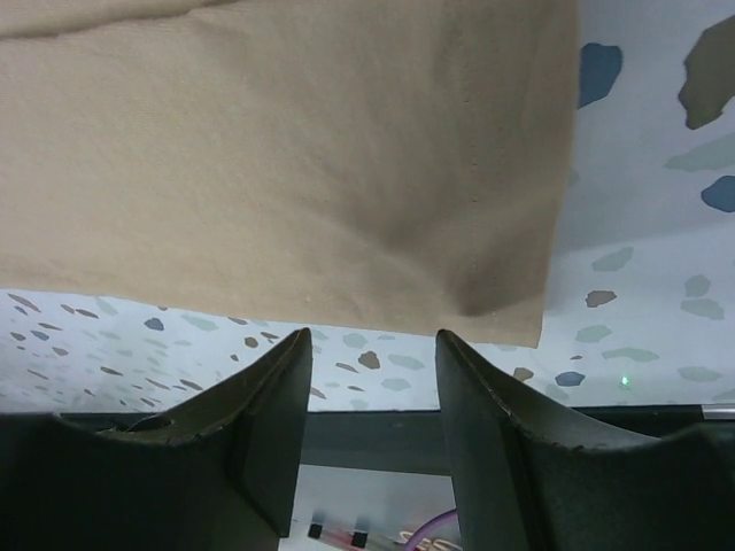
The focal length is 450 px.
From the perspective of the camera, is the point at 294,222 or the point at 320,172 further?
the point at 294,222

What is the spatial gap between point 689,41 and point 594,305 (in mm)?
91

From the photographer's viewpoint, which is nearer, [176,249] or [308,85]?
[308,85]

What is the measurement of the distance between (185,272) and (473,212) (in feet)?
0.44

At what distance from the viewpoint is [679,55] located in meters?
0.09

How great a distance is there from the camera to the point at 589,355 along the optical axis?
18.4 centimetres

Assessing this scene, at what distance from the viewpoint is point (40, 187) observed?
173 millimetres

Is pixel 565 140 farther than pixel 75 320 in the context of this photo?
No

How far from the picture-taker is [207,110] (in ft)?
0.41

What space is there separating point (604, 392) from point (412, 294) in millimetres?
106

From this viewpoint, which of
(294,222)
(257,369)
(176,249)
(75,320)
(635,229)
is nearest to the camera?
(257,369)

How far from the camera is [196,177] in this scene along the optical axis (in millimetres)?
148

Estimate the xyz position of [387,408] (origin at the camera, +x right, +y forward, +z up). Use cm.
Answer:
(0.7, 28.7, -8.0)

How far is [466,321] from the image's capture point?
175mm

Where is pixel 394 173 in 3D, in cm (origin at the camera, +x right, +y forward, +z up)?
(0.5, 12.9, 3.1)

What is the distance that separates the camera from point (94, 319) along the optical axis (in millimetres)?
276

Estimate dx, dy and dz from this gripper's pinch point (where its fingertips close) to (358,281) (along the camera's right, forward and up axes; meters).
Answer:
(-0.006, 0.028, 0.018)

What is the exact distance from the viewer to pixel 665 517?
0.121 feet

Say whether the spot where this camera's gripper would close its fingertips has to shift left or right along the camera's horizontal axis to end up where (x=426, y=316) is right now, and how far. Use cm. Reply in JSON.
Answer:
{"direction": "right", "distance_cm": 2.1}

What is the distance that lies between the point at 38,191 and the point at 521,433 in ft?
0.65

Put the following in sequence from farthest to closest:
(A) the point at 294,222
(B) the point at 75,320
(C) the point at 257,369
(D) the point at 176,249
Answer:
(B) the point at 75,320, (D) the point at 176,249, (A) the point at 294,222, (C) the point at 257,369

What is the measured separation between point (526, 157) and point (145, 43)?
0.327 ft

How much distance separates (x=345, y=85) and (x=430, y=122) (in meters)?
0.02

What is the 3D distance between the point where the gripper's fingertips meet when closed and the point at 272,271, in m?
0.06

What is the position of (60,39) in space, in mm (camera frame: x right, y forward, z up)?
(-82, 116, 63)

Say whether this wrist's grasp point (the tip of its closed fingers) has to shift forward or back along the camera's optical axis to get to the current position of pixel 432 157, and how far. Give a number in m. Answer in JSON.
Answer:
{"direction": "back", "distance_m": 0.028}

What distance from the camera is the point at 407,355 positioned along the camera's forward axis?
0.22m
